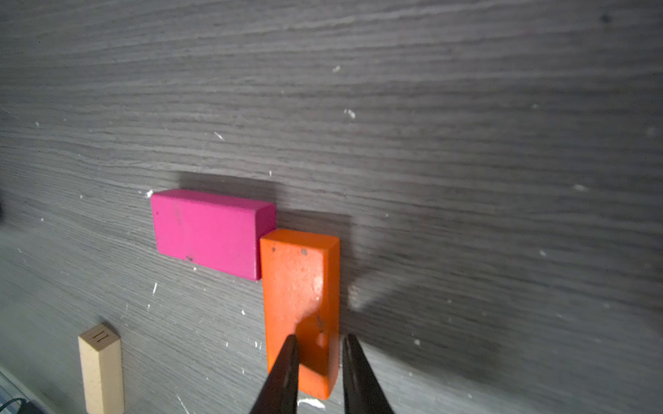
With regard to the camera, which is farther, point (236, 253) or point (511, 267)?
point (236, 253)

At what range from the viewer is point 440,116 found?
0.250 ft

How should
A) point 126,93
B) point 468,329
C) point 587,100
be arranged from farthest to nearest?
point 126,93 > point 468,329 > point 587,100

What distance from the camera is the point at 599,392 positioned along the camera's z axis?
7.6cm

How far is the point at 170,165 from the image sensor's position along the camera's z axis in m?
0.122

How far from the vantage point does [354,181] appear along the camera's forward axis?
0.090m

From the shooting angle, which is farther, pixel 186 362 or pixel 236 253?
pixel 186 362

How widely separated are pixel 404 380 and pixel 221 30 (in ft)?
0.493

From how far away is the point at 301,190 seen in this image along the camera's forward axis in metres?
0.098

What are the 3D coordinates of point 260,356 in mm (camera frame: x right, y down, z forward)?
(-37, 72, 126)

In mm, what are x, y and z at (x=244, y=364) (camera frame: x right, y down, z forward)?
(-47, 80, 131)

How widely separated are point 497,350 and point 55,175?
0.888 ft

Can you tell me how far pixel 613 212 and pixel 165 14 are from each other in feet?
0.566

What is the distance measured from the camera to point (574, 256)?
71 mm

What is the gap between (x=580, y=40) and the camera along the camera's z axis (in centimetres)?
6.2

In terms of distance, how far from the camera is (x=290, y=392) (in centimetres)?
7.2

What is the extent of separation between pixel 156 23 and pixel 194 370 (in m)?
0.178

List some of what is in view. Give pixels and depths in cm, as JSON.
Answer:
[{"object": "orange block", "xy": [300, 288], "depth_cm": 8.8}]
